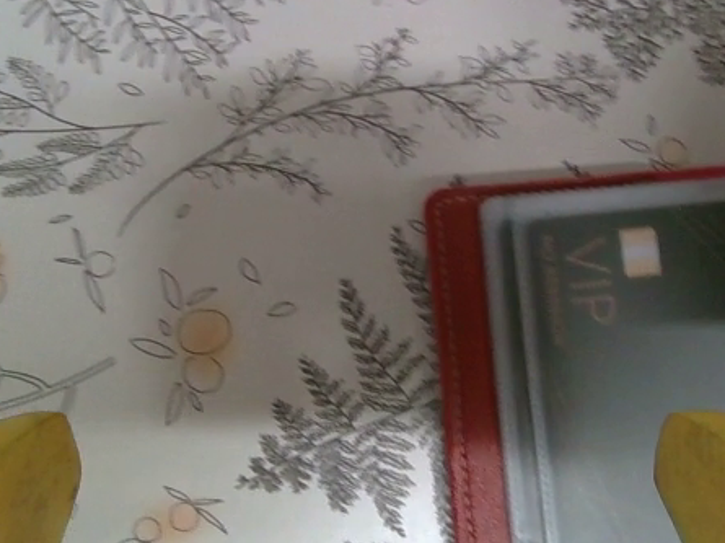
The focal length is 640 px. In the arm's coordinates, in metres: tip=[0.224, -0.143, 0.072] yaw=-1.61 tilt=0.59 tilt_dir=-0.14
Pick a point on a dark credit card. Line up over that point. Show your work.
Dark credit card: pixel (650, 302)
Spot straight below the gripper: (372, 380)
Gap right in the image ~ 0.064 m
Gap up in the image ~ 0.018 m
Image right, in the arm's axes = (cos(yaw), sin(yaw)) = (cos(-1.61), sin(-1.61)) = (-0.039, -0.999)
Image up, in the arm's axes = (-sin(yaw), cos(yaw)) = (0.999, -0.039)
Move = gap right * image right + gap up * image up = 0.064 * (-0.039, -0.999) + 0.018 * (0.999, -0.039) = (0.015, -0.065) m
Goal = tip + move = (0.224, -0.143) + (0.015, -0.065) = (0.239, -0.208) m
Length of the move = sqrt(0.015**2 + (-0.065)**2) = 0.067 m
Lined up before moving (within 0.02 m)? 0.067 >= 0.02, so no
